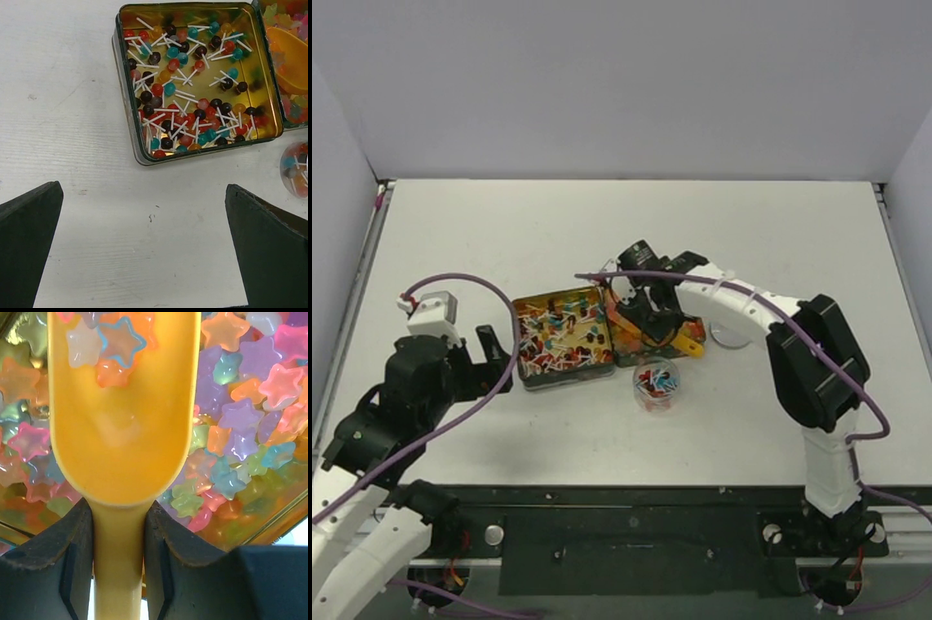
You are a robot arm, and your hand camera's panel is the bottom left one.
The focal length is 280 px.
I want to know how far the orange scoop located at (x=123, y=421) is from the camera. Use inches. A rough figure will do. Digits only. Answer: 5
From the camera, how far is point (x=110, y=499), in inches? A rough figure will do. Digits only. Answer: 5
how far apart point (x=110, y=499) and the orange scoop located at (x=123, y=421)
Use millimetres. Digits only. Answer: 42
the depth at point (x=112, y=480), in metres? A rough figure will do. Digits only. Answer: 0.12
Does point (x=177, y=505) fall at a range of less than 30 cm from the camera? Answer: yes
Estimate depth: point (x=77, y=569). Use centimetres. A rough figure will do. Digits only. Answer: 8
